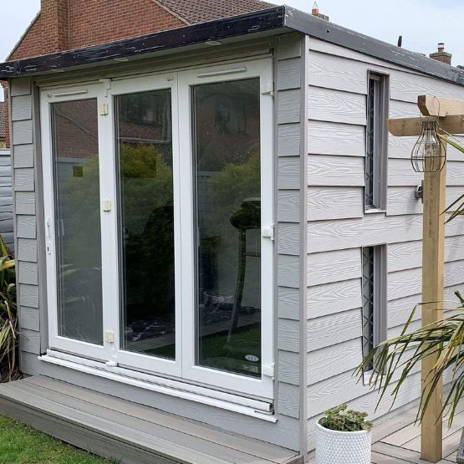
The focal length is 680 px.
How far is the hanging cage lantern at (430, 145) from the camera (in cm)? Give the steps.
Endpoints: (428, 118), (428, 172)
Actual size ≈ 25.4 cm
Apparent size = 172 - 118 = 54 px
Distance from the camera = focal length × actual size / apparent size = 680 × 25.4 / 54 = 319.9 cm
